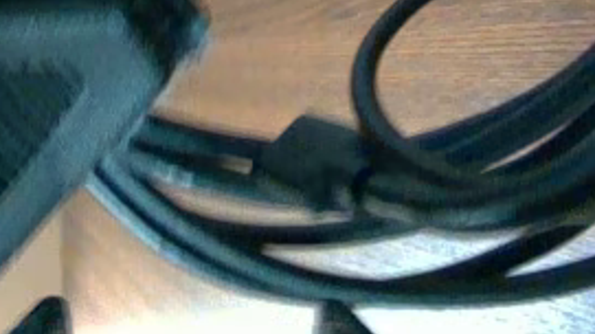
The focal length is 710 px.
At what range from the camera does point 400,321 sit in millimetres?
353

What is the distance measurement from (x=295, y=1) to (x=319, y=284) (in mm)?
295

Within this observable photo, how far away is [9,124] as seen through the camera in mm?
123

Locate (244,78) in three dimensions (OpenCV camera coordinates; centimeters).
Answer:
(-3.6, -5.9, 47.3)

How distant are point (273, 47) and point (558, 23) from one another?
8.11 inches

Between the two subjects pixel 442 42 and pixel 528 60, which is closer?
pixel 528 60

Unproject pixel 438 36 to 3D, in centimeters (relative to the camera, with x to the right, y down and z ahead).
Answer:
(6.0, -5.7, 31.6)

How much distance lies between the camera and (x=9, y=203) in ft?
0.442

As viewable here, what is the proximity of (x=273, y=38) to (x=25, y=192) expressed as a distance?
0.319 metres

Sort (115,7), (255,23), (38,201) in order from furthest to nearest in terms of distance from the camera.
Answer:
1. (255,23)
2. (38,201)
3. (115,7)

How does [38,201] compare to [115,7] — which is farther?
[38,201]

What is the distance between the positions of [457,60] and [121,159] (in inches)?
8.00

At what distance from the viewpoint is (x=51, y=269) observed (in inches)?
38.40

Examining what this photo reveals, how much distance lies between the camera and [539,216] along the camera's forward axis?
0.124m

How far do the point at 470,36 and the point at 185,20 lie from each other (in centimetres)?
20.9

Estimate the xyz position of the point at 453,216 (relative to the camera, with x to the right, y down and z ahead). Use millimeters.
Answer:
(25, 8, 123)

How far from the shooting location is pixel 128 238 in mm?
705

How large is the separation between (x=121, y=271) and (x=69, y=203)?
0.233 metres

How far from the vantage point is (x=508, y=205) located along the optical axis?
12.2cm

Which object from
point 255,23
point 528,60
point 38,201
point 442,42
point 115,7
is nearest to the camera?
point 115,7

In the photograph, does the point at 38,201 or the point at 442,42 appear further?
the point at 442,42

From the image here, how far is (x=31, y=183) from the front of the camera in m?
0.130

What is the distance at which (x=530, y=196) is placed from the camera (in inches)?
4.81
